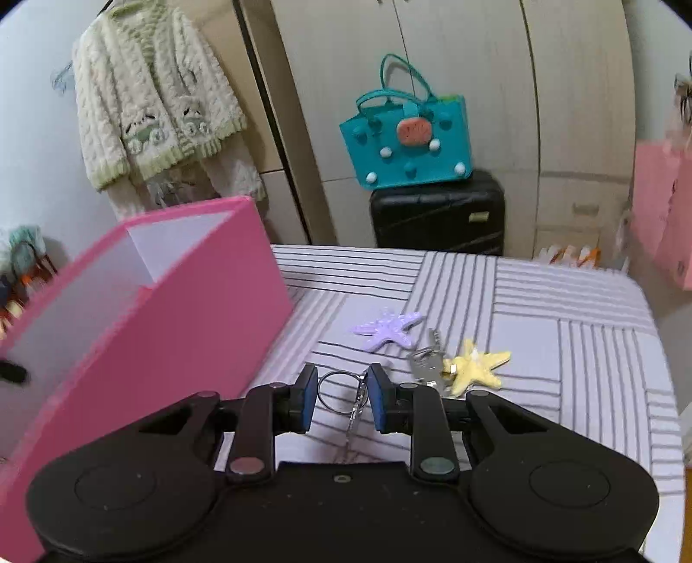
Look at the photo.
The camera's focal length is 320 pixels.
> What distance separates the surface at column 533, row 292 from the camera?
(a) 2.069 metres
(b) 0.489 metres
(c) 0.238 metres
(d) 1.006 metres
c
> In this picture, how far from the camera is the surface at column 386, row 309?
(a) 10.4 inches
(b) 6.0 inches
a
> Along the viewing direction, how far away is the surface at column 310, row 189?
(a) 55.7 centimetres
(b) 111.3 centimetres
b
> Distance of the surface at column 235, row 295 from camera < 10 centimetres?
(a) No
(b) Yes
a
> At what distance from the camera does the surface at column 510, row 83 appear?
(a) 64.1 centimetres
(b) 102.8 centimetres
a
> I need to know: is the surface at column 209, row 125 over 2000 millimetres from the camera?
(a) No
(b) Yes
a
